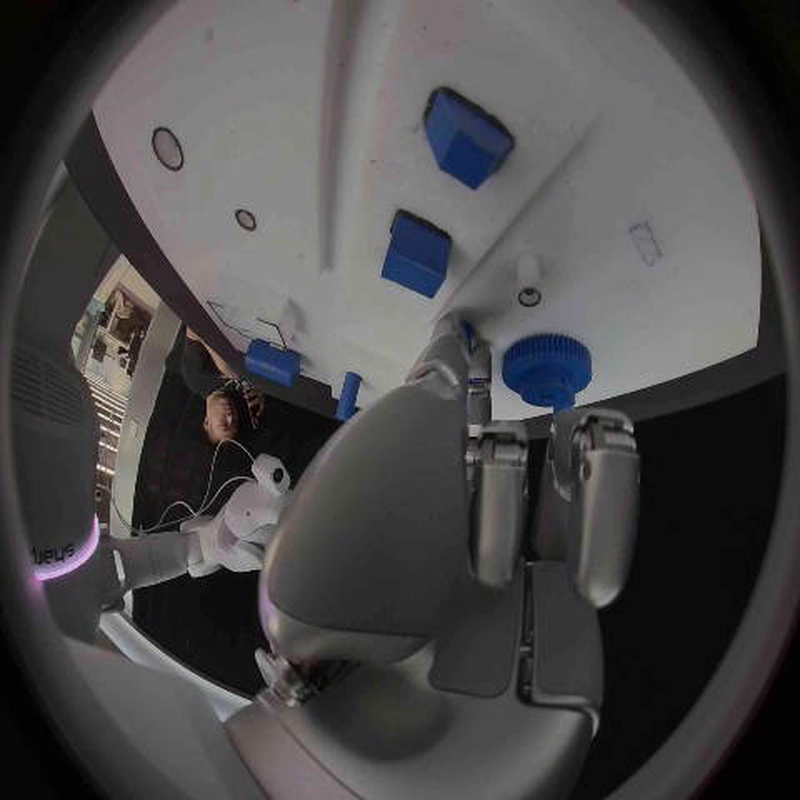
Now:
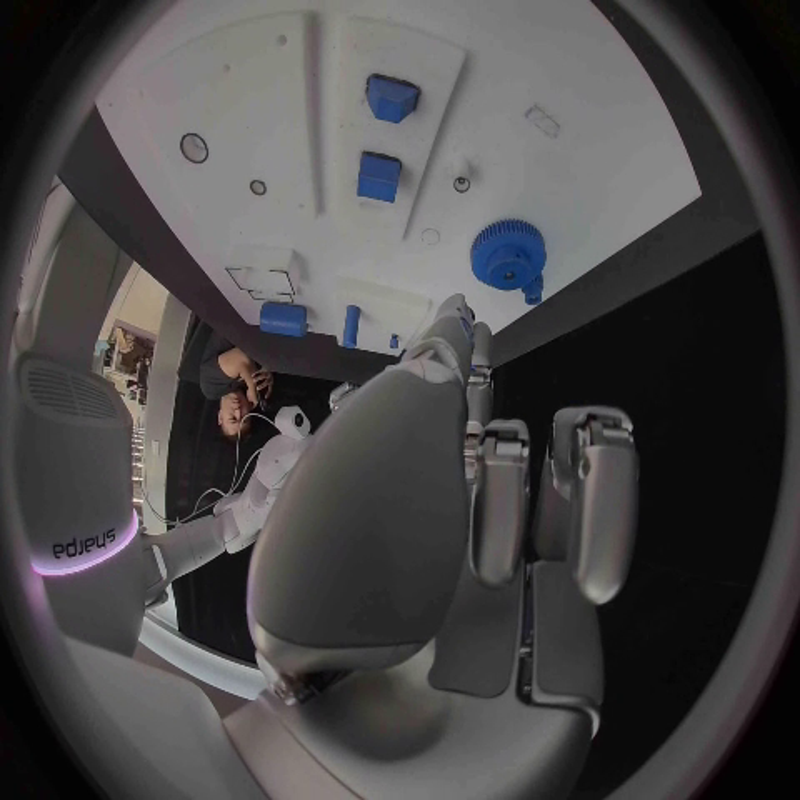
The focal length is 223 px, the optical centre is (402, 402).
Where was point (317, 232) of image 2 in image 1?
[320, 288]
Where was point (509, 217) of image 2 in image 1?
[562, 333]
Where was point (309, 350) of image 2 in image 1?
[300, 386]
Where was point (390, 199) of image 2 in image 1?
[430, 293]
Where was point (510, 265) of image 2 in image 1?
[552, 388]
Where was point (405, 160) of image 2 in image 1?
[458, 239]
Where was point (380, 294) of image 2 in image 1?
[387, 370]
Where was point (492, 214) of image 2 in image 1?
[545, 325]
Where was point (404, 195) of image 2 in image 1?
[444, 282]
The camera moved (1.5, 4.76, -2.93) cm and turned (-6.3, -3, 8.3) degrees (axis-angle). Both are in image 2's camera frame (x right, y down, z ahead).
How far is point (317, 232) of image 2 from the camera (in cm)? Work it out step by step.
In image 1: (320, 288)
Lens distortion: too large to triangulate
Estimated depth ≈ 15.8 cm
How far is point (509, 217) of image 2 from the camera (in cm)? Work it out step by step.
In image 1: (562, 333)
Lens distortion: too large to triangulate
Estimated depth ≈ 12.3 cm
